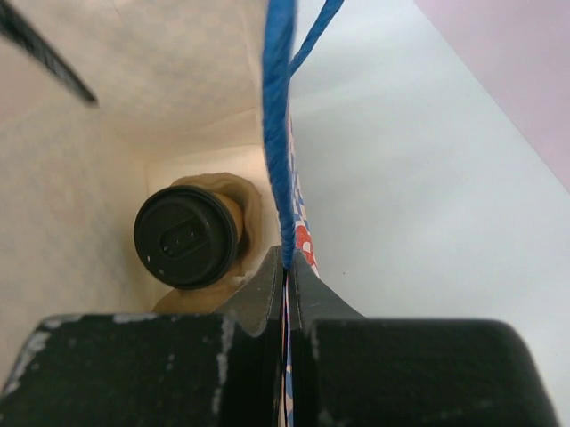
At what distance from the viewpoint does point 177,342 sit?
0.107 feet

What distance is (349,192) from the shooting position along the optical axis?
17.17 inches

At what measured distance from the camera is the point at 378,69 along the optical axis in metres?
0.520

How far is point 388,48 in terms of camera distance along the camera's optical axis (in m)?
0.538

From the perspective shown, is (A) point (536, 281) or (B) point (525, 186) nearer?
(A) point (536, 281)

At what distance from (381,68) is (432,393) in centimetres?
55.8

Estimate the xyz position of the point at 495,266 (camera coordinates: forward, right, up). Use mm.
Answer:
(412, 251, -67)

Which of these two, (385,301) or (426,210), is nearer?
(385,301)

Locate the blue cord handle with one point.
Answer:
(278,133)

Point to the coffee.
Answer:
(185, 236)

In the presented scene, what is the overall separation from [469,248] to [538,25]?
281mm

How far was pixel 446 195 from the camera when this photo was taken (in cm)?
44.6

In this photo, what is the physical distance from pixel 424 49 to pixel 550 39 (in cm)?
17.3

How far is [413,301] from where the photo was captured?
0.388 meters

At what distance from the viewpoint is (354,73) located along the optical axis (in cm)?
51.3

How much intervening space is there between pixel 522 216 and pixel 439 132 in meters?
0.153

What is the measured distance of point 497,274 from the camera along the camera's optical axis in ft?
1.340

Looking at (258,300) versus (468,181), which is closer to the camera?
(258,300)

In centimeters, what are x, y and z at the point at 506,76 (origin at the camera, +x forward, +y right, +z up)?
(47.8, 30.6, 18.6)
